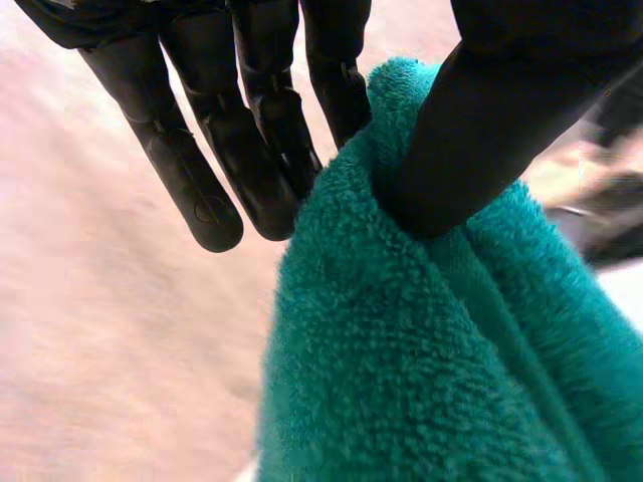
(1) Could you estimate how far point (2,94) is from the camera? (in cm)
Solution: 53.9 centimeters.
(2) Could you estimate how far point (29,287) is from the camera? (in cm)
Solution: 50.9 centimeters.
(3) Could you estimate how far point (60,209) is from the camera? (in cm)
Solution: 54.4 centimeters.
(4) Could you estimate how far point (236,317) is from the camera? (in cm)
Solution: 63.0 centimeters.
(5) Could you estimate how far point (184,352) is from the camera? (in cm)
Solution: 58.2 centimeters.
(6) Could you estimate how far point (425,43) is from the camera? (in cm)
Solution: 100.5 centimeters.
